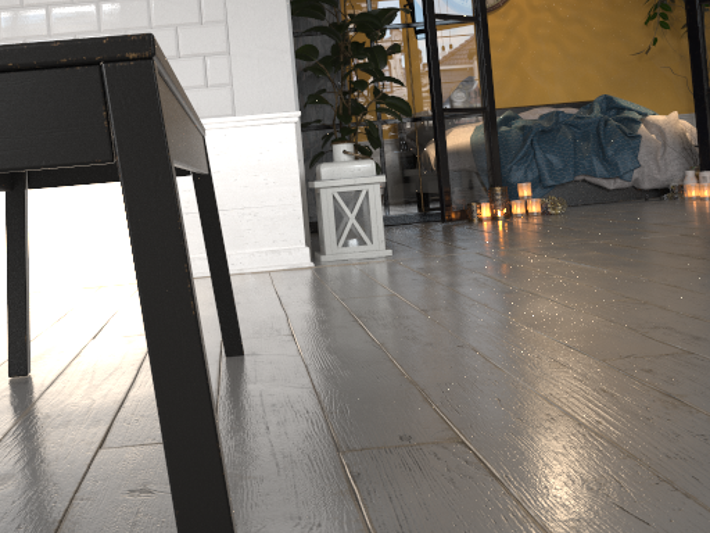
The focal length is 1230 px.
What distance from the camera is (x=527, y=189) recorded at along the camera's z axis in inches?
284

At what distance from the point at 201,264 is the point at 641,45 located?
6.67 metres

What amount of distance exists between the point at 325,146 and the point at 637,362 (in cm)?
555

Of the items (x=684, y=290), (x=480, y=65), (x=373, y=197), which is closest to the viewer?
(x=684, y=290)

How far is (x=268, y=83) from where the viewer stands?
462cm

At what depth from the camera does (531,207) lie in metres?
7.22

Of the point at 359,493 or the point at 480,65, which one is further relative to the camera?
the point at 480,65

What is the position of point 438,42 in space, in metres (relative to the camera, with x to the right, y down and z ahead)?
(0.49, -1.31, 7.11)

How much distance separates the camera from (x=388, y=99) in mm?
6998

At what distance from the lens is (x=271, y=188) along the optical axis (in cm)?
467

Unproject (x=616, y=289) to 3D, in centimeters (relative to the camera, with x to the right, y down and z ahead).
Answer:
(64, 5, 309)

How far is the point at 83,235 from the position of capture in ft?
15.1

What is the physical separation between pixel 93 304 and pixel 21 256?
1515mm

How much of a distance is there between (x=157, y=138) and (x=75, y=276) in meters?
3.86

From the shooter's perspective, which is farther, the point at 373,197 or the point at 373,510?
the point at 373,197

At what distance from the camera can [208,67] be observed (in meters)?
4.59

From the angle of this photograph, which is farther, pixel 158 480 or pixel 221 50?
pixel 221 50

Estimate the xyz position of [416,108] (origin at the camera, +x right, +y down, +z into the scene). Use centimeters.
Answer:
(38, -97, 750)

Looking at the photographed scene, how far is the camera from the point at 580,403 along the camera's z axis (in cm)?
175

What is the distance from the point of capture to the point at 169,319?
0.85 meters

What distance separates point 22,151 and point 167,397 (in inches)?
7.9

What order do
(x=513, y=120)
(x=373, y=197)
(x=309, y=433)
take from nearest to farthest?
(x=309, y=433)
(x=373, y=197)
(x=513, y=120)

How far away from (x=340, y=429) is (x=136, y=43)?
91cm
